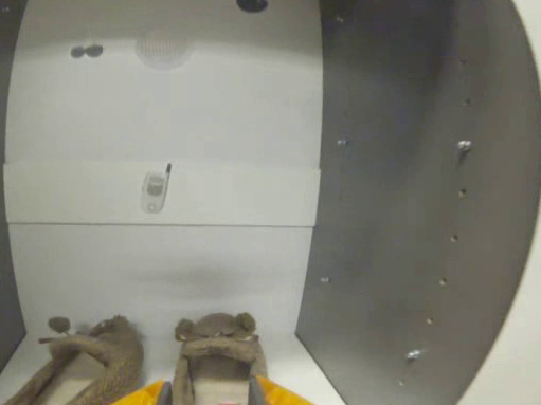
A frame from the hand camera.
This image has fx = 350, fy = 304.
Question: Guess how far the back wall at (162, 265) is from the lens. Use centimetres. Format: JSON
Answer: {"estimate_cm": 41.1}

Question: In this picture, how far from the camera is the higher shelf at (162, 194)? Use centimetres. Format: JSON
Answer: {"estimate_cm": 39.6}

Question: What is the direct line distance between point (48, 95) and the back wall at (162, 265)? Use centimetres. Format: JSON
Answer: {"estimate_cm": 28.5}

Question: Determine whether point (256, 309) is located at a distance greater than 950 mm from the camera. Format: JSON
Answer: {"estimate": false}

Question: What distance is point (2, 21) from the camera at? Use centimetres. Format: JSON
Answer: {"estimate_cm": 23.9}

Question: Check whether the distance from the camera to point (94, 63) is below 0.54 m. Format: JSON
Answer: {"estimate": true}

